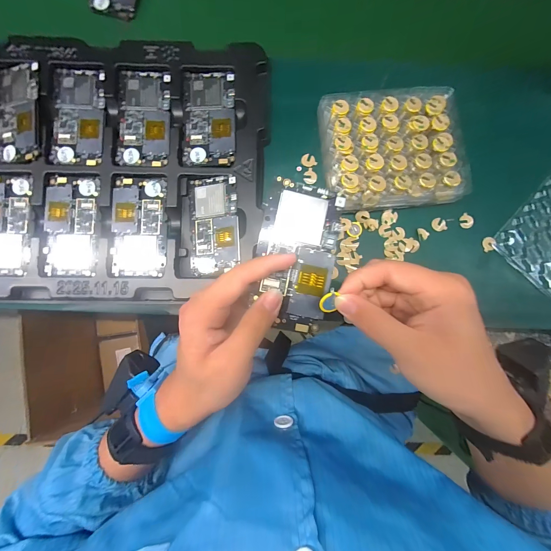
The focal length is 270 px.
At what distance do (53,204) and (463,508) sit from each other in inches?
20.96

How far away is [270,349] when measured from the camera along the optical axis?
1.492 ft

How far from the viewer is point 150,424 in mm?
229

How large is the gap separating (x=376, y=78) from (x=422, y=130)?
414mm

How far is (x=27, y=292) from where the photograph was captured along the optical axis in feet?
1.079

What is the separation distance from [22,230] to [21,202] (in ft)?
0.121

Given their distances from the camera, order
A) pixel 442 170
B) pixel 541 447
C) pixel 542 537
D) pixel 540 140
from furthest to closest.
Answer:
1. pixel 540 140
2. pixel 442 170
3. pixel 542 537
4. pixel 541 447

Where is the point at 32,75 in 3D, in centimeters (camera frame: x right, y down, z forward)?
(-30.9, -25.5, 34.0)

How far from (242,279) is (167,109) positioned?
0.286 metres

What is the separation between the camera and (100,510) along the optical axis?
0.770ft

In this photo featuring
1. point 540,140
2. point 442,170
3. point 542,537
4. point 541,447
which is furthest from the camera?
point 540,140

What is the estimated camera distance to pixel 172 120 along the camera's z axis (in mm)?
347

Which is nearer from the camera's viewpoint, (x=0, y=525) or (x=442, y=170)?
(x=0, y=525)

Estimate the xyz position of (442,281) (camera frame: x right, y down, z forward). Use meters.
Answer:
(0.118, 0.004, 0.189)

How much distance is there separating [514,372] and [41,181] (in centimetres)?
54.9

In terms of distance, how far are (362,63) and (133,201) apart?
62.7cm

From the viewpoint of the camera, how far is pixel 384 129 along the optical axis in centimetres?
33.4

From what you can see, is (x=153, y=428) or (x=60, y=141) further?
(x=60, y=141)

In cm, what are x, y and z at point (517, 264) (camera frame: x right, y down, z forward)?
(32.4, -1.5, 35.7)

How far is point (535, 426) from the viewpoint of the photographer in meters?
0.195

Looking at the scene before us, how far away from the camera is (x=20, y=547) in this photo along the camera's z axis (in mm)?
224

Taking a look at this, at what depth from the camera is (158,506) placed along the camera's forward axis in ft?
0.722

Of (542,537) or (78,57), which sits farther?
(78,57)
